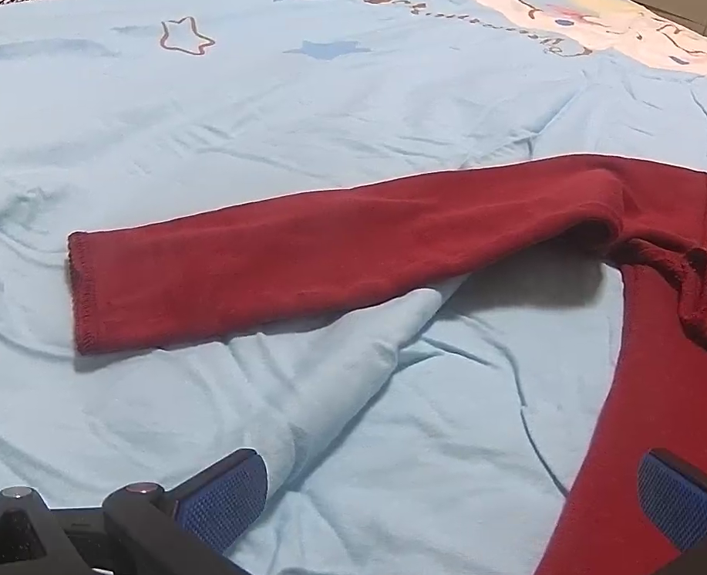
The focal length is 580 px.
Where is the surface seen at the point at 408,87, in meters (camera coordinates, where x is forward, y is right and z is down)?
(0.582, 0.052, -0.211)

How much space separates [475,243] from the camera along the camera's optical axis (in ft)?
1.009

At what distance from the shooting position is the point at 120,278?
0.287 m

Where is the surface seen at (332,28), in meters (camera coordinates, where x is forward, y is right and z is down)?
(0.746, -0.040, -0.358)

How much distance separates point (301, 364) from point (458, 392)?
7.4cm

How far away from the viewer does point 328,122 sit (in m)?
0.482

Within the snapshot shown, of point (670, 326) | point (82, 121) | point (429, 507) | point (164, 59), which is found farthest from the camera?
point (164, 59)

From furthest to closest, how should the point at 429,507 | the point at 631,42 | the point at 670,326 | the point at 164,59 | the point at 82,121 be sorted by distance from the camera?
the point at 631,42 → the point at 164,59 → the point at 82,121 → the point at 670,326 → the point at 429,507

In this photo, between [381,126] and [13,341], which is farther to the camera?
[381,126]

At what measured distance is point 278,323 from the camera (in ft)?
0.921

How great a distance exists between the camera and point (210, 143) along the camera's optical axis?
43.7 centimetres

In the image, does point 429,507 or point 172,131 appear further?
point 172,131

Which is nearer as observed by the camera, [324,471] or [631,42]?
[324,471]

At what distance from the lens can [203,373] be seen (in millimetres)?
253

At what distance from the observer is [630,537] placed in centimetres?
19.7

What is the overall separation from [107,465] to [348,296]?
140 millimetres

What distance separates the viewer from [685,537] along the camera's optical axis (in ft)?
0.326

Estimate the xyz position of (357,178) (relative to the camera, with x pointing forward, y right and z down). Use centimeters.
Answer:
(39.8, 0.2, -7.6)

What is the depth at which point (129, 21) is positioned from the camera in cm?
59.6

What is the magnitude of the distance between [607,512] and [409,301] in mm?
136

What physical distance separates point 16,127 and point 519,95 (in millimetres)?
494

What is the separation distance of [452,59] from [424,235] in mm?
450

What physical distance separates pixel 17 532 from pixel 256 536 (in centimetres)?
12.5
